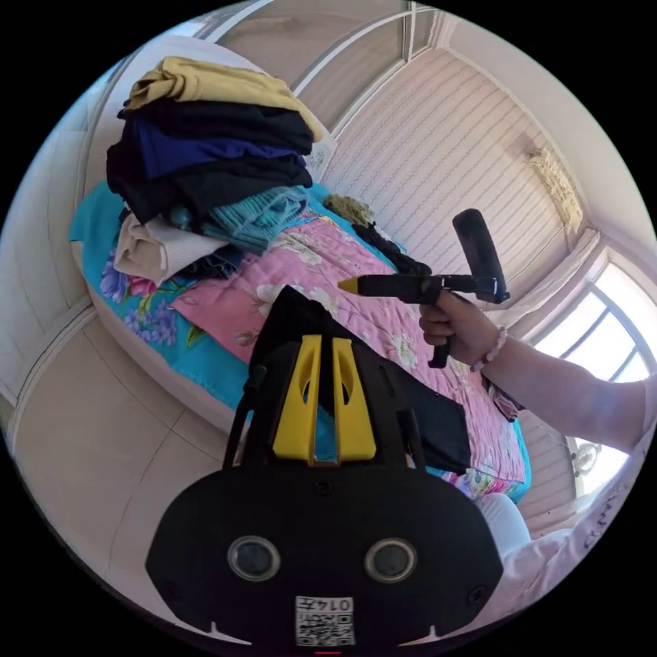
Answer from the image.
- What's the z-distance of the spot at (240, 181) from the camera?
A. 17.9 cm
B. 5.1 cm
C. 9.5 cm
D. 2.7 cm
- A
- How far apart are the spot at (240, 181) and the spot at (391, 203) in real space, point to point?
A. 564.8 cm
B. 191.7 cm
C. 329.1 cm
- B
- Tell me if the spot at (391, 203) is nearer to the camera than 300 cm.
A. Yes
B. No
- A
